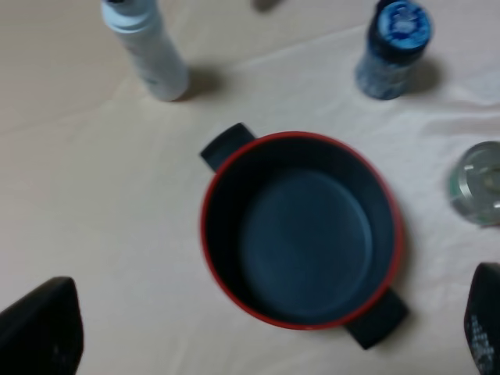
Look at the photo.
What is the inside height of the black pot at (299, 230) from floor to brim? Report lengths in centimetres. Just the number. 6.7
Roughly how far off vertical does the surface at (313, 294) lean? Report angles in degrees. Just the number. 84
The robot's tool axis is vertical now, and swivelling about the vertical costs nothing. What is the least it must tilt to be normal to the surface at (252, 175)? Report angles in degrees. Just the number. 78
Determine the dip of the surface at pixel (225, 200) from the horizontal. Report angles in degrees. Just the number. 78
